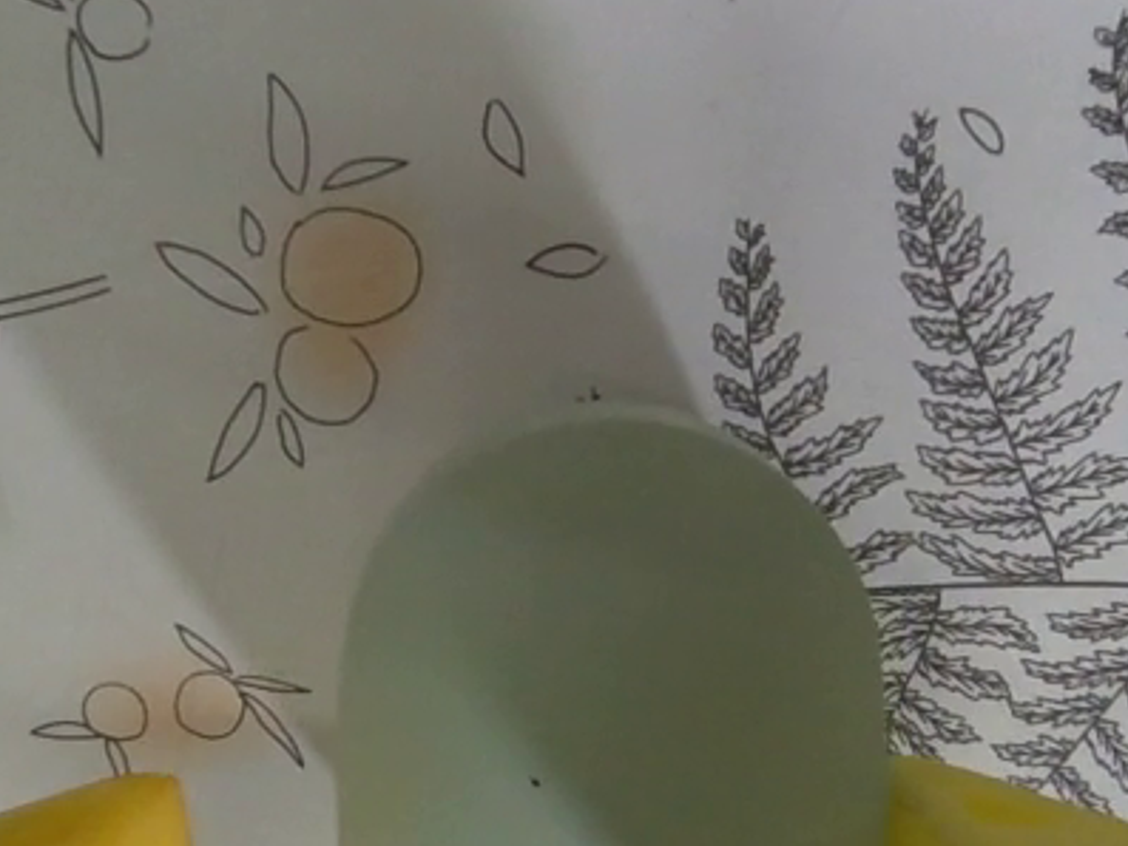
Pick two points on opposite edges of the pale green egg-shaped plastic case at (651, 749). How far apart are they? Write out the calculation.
True size ≈ 4.4 cm
Endpoints: (331, 749), (890, 749)
Size in pixels = 890 - 331 = 559 px
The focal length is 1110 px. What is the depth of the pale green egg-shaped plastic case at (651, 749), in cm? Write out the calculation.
Distance from the camera = focal length × true size / size in pixels = 1110 × 4.4 / 559 = 8.7 cm
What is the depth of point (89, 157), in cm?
10.0
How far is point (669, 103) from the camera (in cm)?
9.9
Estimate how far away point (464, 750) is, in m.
0.080
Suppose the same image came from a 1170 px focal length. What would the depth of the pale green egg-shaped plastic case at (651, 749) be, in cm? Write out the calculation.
Distance from the camera = focal length × true size / size in pixels = 1170 × 4.4 / 559 = 9.2 cm
